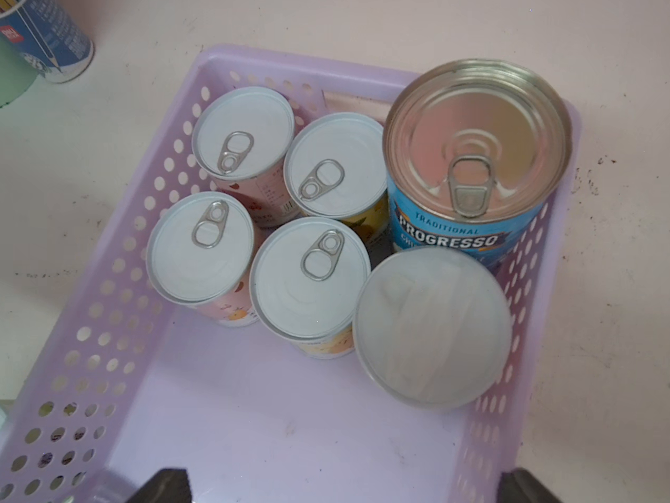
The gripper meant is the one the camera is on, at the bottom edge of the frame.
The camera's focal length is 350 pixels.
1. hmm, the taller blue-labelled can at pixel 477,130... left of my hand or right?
right
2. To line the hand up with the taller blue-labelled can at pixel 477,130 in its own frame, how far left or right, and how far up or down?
right by 0.062 m / up by 0.075 m
